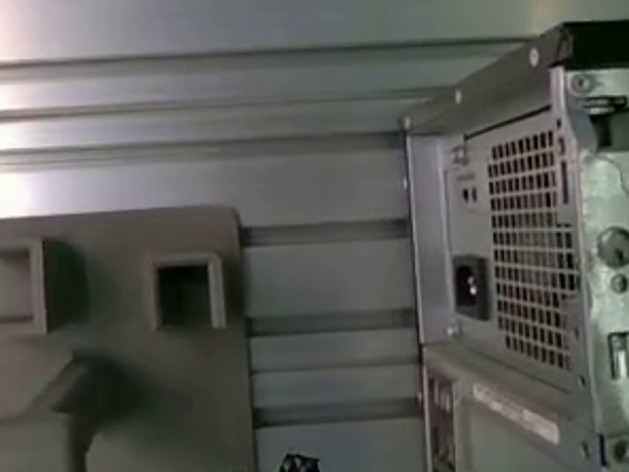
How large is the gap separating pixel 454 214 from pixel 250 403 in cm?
11.9

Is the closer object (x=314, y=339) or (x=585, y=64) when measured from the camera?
(x=585, y=64)

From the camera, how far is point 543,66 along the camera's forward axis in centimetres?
22.7

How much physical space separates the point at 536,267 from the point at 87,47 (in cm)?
21.1

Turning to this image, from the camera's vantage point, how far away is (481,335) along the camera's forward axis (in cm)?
33.6

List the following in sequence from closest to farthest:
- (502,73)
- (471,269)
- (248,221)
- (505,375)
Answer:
(502,73), (505,375), (471,269), (248,221)

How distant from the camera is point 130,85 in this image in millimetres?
364

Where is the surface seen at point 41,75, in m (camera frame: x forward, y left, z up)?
(0.358, 0.121, 0.071)

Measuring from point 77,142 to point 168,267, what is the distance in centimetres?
7.9

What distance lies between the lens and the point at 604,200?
0.706 ft

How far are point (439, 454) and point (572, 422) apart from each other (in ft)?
0.442

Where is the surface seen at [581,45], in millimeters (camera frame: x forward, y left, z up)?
(213, -65, 47)

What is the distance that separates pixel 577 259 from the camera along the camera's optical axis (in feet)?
0.715

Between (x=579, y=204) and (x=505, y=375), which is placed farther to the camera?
(x=505, y=375)

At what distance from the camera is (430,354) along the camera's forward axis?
0.363 m

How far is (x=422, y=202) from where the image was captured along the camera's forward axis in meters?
0.372

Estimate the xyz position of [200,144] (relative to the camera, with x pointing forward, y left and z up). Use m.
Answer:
(0.368, 0.051, 0.040)

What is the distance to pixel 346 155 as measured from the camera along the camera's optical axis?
1.238 ft

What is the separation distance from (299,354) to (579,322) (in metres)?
0.173

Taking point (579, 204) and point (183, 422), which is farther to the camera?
point (183, 422)

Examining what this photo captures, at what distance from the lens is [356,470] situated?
379 millimetres

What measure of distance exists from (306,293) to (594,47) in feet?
0.627

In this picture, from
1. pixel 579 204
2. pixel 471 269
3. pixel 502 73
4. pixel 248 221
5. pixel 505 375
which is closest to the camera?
pixel 579 204
